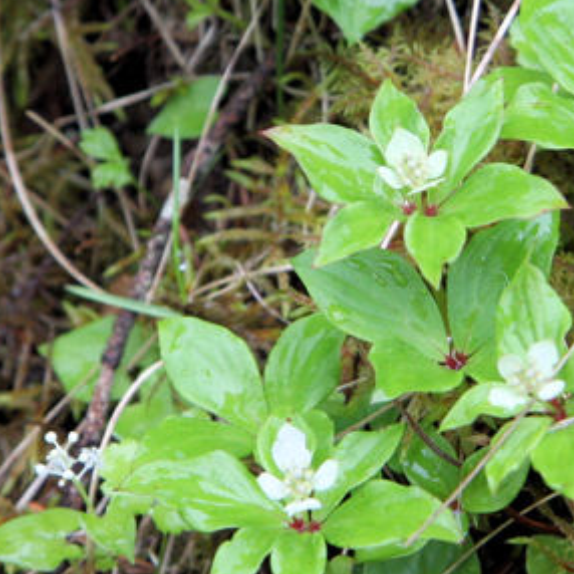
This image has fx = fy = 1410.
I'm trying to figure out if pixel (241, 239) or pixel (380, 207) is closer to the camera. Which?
pixel (380, 207)
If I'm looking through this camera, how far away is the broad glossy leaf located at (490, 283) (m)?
approx. 0.397 meters
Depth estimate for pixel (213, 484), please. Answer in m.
approx. 0.375 meters
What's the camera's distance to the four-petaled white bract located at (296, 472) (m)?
approx. 0.374 meters
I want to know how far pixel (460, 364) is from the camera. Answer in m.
approx. 0.389 meters
